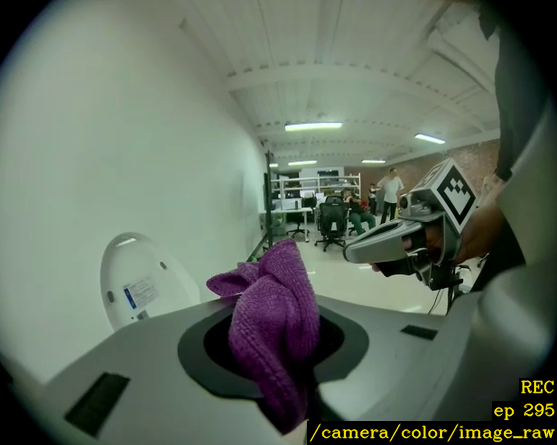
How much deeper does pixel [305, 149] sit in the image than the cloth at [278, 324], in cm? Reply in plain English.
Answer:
Pixel [305, 149] is more remote from the camera than the cloth at [278, 324] by 393.7 centimetres.
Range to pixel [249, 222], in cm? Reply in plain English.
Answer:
The estimated depth of pixel [249, 222] from the camera is 222.2 centimetres.
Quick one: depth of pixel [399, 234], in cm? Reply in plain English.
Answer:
The photo places pixel [399, 234] at a depth of 14.1 centimetres.
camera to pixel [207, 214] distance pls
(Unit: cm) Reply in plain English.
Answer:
In this image, the depth of pixel [207, 214] is roughly 109.9 centimetres.
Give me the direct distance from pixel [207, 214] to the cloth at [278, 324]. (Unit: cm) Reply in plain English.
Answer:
The straight-line distance between pixel [207, 214] and the cloth at [278, 324] is 121.2 centimetres.
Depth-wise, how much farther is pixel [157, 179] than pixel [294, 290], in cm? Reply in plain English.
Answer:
Compared with pixel [294, 290], pixel [157, 179] is farther from the lens by 50.1 centimetres.
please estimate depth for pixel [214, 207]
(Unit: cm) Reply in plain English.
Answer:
Seen from the camera, pixel [214, 207] lies at a depth of 121.5 centimetres.
